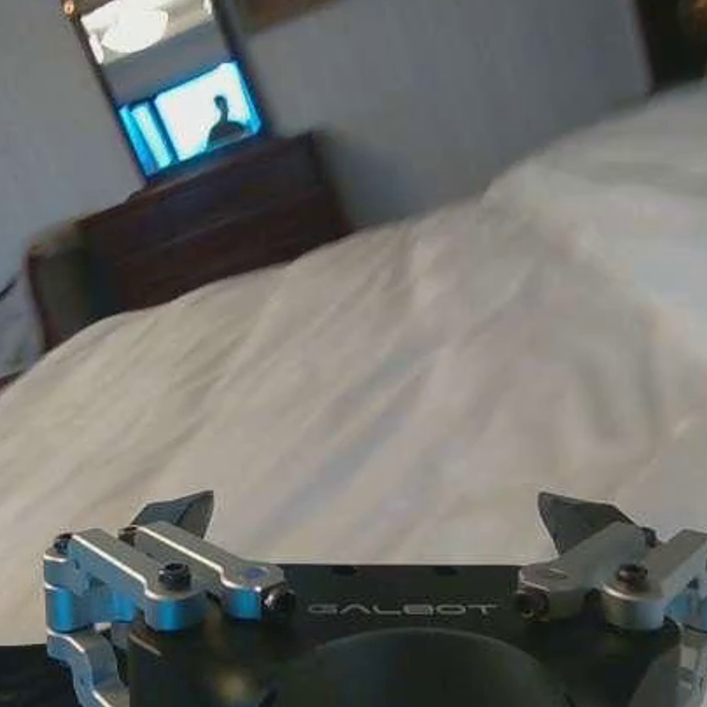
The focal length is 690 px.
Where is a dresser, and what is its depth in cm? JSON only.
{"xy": [258, 207], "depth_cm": 299.9}
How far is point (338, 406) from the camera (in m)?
0.68
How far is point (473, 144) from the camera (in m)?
3.35
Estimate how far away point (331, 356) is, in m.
0.84
